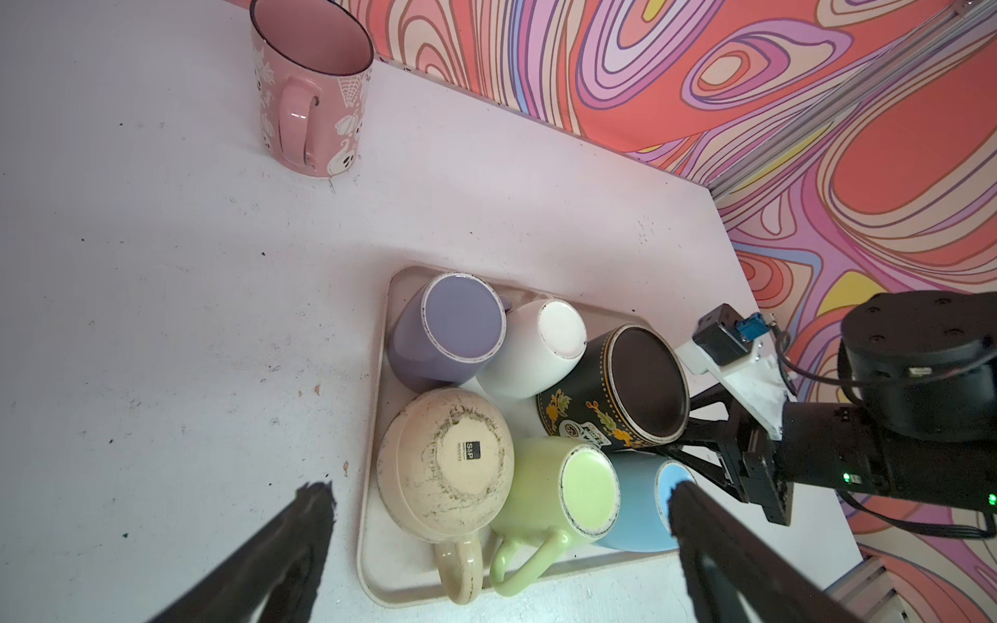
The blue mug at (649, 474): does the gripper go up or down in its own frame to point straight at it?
Down
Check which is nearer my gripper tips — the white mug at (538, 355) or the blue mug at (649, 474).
The white mug
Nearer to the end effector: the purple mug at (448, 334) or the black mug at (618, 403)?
The purple mug
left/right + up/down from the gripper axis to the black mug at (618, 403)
Right by 9.8 cm, then down by 10.8 cm
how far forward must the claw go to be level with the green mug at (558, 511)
~9.3 cm
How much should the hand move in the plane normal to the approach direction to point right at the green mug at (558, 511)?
Right by 4.1 cm, then down by 13.7 cm
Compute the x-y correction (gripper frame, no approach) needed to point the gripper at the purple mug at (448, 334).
Left by 3.8 cm, then down by 4.9 cm
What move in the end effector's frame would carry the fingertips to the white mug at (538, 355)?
Right by 3.4 cm, then down by 7.9 cm, then forward by 18.2 cm
